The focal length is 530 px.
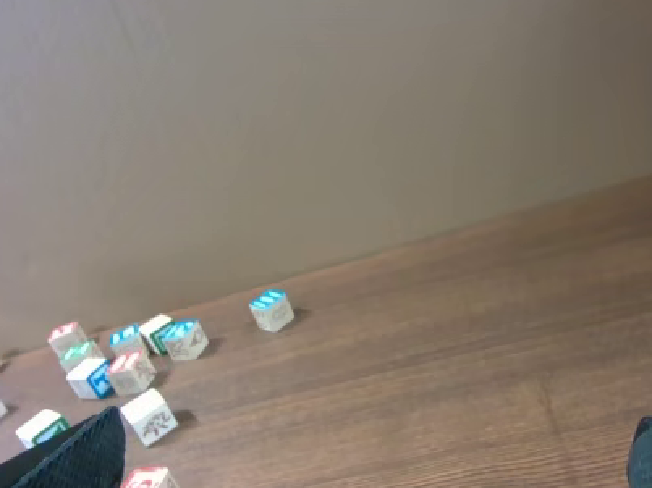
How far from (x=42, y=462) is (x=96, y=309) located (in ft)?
2.218

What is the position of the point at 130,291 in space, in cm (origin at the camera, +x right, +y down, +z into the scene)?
(-24.5, 6.0, 68.8)

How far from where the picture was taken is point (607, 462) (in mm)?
284

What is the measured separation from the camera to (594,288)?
43.5 cm

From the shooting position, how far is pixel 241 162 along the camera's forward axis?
61.2cm

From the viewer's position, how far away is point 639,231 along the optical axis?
493mm

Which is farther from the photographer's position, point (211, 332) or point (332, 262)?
point (332, 262)

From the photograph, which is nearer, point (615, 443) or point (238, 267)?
point (615, 443)

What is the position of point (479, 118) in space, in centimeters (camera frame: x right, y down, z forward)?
(17.4, -14.1, 57.8)

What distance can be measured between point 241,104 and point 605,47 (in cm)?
40.1

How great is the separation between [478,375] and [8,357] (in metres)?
0.637

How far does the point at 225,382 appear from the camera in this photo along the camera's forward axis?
498 millimetres

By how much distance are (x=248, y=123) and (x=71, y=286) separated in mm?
314

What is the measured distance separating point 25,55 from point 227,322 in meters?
0.352

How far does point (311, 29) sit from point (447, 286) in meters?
0.301

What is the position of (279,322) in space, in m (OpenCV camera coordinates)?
(-0.047, 0.082, 0.557)

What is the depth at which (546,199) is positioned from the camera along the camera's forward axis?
611 millimetres

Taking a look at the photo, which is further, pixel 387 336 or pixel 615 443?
pixel 387 336

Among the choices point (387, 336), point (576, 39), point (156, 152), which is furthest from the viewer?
point (156, 152)

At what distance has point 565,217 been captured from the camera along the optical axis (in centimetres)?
56.9

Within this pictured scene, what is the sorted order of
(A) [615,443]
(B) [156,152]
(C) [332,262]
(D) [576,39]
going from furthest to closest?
(C) [332,262], (B) [156,152], (D) [576,39], (A) [615,443]

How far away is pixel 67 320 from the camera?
0.711m

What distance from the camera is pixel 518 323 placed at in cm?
42.7
